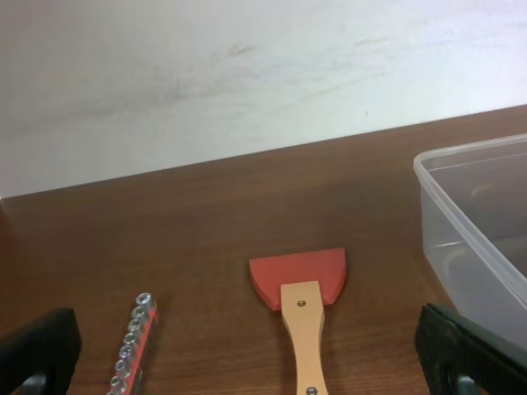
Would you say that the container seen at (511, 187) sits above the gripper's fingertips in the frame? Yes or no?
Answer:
Yes.
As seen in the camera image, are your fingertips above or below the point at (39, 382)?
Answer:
In the camera image, the fingertips are above the point at (39, 382).
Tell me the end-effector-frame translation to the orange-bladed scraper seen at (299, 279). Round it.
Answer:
The fingertips will meet the orange-bladed scraper seen at (299, 279) after a gripper-frame move of 5 cm right, 14 cm down and 19 cm forward.
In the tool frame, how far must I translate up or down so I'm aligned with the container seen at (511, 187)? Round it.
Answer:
In the tool frame, the vertical correction needed to align with the container seen at (511, 187) is 5 cm down.
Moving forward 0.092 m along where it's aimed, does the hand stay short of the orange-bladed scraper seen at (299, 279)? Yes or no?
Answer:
Yes
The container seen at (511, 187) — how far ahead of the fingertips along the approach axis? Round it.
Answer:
Something like 21 cm.
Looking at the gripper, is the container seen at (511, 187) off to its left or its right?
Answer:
Right for the container seen at (511, 187).
